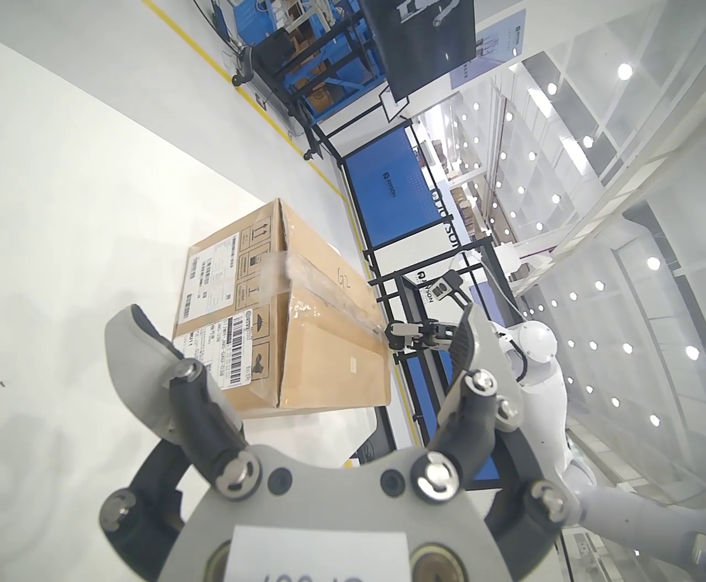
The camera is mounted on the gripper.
1. Is the distance from the camera to the spot at pixel (312, 32) smaller than the distance from the camera to the spot at pixel (219, 186)? Reply YES or NO.
NO
2. Is the distance from the camera to the spot at pixel (402, 39) smaller than the distance from the camera to the spot at pixel (129, 104)? Reply YES or NO.
NO
3. Is the distance from the camera to the spot at pixel (558, 217) smaller than the distance from the camera to the spot at pixel (471, 44)? Reply YES or NO.
NO
4. Estimate the distance from the camera to the spot at pixel (598, 109). Measure in metres.
about 3.28 m
5. How far is the spot at pixel (129, 104) to the spot at pixel (402, 39), in metres?
about 2.22 m
6. If I drew a straight line from the spot at pixel (598, 109) to the spot at pixel (558, 217), how long would it be, in metres?
about 1.67 m
